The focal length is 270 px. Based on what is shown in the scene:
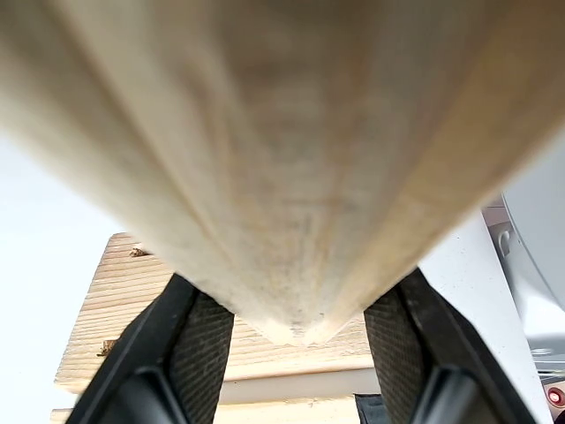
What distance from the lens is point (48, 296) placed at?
0.261 metres

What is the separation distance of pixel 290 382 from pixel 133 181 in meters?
0.159

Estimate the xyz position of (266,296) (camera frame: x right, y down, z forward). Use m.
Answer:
(-0.006, 0.017, 0.066)

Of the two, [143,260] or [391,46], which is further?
[143,260]

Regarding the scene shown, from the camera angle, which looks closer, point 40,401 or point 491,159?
point 491,159

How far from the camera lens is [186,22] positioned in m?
0.029

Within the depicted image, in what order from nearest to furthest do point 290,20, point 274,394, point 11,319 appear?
point 290,20
point 274,394
point 11,319

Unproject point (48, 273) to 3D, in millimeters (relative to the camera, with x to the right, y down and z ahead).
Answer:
(-252, 46, 278)

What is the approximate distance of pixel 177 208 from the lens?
48 mm

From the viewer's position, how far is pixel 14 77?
0.033 m

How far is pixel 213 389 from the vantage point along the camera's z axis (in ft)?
0.227

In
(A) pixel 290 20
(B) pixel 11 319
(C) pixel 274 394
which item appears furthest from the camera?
(B) pixel 11 319

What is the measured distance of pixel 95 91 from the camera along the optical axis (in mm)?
35

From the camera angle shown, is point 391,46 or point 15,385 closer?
point 391,46

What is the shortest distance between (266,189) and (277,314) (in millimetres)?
43

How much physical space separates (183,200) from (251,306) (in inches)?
1.46

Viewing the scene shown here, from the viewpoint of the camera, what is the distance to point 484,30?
0.098 ft

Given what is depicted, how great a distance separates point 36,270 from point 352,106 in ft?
1.231

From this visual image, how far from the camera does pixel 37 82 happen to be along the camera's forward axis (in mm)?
34

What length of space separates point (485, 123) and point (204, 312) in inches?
2.59

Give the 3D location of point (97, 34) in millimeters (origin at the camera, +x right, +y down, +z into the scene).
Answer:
(-22, -22, 30)

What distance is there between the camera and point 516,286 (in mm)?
213
